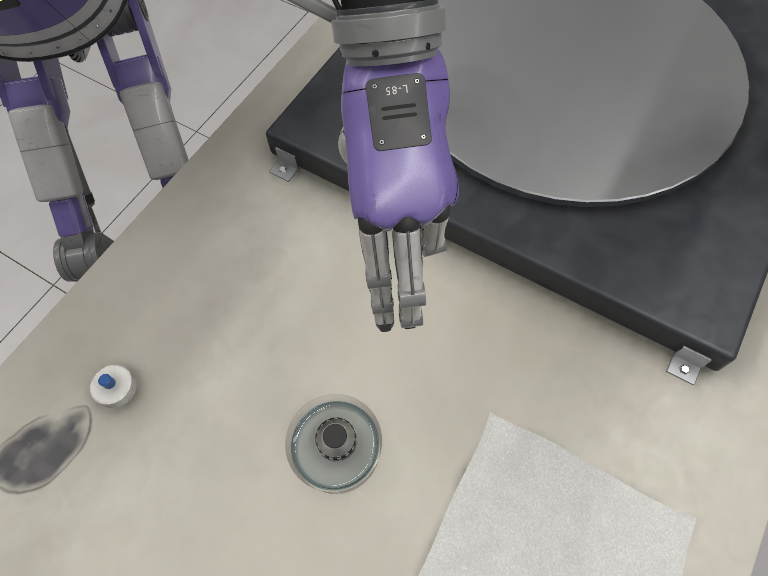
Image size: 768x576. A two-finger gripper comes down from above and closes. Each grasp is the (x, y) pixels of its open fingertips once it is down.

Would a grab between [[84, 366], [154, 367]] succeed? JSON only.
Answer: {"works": false, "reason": "slips"}

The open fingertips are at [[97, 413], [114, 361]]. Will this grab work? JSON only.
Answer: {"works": true}

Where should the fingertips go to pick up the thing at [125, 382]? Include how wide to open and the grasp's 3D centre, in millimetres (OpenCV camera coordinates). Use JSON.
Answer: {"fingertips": [[92, 413], [136, 361]], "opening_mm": 61, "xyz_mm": [-263, 97, 592]}

